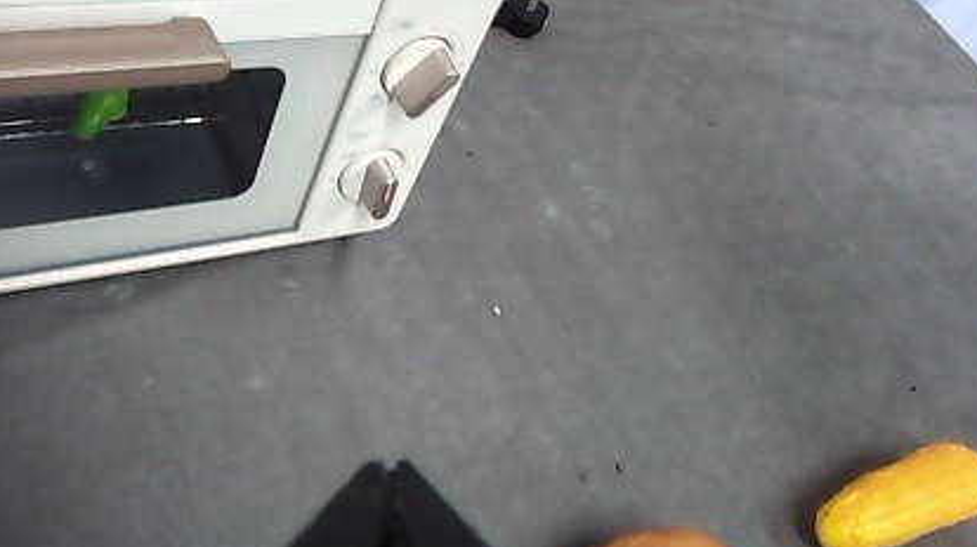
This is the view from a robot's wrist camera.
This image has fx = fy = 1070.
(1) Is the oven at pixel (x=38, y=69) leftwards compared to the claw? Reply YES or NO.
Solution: YES
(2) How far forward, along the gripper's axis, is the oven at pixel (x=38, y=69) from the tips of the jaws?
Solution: 25.7 centimetres
